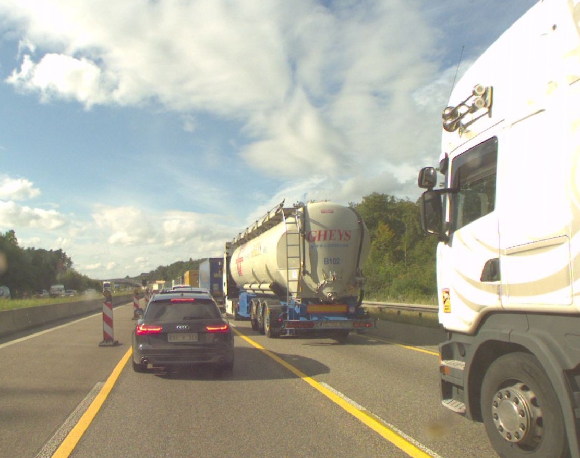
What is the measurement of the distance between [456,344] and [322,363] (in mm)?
5089

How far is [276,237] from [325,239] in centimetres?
139

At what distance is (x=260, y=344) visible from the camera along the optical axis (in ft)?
44.3

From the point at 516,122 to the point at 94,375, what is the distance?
22.7 feet

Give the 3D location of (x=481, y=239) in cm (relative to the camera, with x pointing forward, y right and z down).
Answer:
(497, 160, 12)

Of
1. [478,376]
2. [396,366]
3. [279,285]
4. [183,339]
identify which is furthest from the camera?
[279,285]

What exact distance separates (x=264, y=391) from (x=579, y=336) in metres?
4.40

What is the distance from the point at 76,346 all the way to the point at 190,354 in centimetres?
609

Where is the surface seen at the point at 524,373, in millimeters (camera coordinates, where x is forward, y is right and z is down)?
(4405, 1764, 1148)

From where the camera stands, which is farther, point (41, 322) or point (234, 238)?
point (234, 238)

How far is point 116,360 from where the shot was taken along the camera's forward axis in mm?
10083

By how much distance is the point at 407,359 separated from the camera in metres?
10.9

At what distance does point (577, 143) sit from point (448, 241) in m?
1.72

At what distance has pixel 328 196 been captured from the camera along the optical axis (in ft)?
45.3

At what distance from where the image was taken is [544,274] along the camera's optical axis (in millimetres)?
4199

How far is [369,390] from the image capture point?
762cm

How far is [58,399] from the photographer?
20.3 ft

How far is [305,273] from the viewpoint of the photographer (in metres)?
13.3

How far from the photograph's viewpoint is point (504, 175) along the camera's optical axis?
475 centimetres

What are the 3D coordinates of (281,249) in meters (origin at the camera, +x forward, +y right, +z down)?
(13.72, -0.33, 0.57)

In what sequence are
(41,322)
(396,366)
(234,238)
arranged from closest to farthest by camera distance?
(396,366)
(41,322)
(234,238)

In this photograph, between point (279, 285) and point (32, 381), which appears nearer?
point (32, 381)

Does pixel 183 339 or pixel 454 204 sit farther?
pixel 183 339
